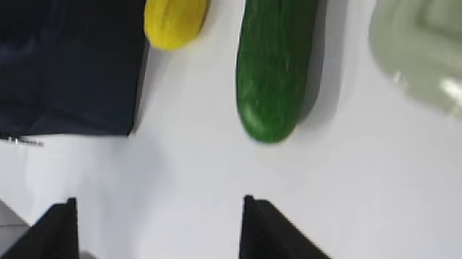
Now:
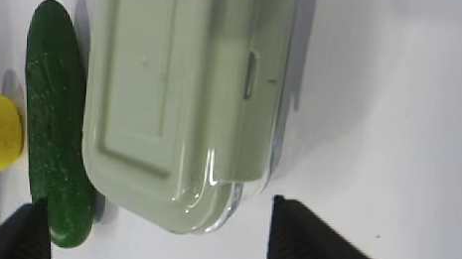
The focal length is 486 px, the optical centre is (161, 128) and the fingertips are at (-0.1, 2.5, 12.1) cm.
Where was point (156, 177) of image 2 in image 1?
out of view
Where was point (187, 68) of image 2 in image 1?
out of view
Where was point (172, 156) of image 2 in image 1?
out of view
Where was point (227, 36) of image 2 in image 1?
out of view
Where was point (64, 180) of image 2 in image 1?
[284, 66]
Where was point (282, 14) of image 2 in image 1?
out of view
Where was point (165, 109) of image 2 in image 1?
out of view
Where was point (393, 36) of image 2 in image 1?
out of view
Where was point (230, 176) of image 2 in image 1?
out of view
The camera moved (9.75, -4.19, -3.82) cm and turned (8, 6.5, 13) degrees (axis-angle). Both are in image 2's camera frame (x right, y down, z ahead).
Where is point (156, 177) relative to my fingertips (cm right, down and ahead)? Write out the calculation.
In image 1: out of view, so can't triangulate
Estimated depth ≈ 21.0 cm
Right of the camera = (x − centre x) × depth / focal length = (156 − 161) × 21.0 / 486 = -0.2 cm
Down from the camera = (y − centre y) × depth / focal length = (177 − 128) × 21.0 / 486 = 2.1 cm
Offset = (right, down, depth) − fingertips = (-0.2, 2.1, 21.0) − (-0.1, 2.5, 12.1) = (-0.1, -0.4, 8.9) cm
Between the fingers? no
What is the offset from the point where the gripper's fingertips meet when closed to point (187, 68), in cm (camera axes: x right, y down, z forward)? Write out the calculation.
In image 1: out of view, so can't triangulate
Estimated depth ≈ 19.5 cm
Right of the camera = (x − centre x) × depth / focal length = (187 − 161) × 19.5 / 486 = 1.0 cm
Down from the camera = (y − centre y) × depth / focal length = (68 − 128) × 19.5 / 486 = -2.4 cm
Offset = (right, down, depth) − fingertips = (1.0, -2.4, 19.5) − (-0.1, 2.5, 12.1) = (1.1, -4.9, 7.4) cm
Between the fingers? no
